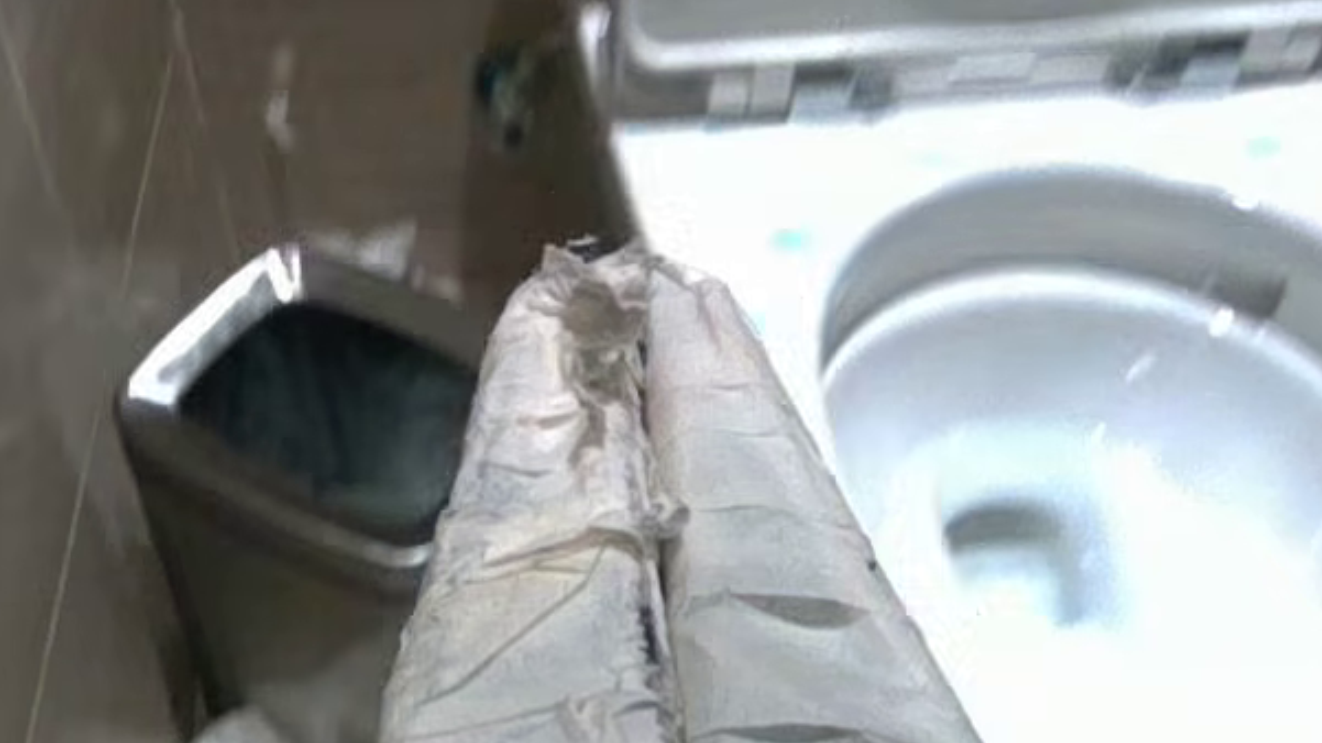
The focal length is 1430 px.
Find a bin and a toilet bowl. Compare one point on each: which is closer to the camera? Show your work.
Bin: pixel (293, 409), depth ≈ 89.0 cm
Toilet bowl: pixel (1290, 530), depth ≈ 68.0 cm
Depths: 68.0 < 89.0
Closer to the camera: toilet bowl
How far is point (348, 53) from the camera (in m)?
1.121
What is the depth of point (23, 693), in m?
0.649
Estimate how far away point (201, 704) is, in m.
0.947
